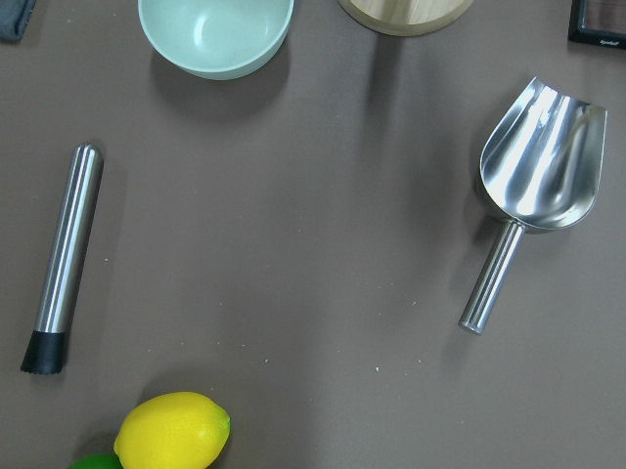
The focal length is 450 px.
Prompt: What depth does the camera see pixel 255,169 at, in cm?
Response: 42.2 cm

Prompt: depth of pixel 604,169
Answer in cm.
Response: 40.5 cm

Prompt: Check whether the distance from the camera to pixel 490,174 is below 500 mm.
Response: yes

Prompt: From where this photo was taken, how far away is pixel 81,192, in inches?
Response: 16.1 in

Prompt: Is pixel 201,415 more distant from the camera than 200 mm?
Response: yes

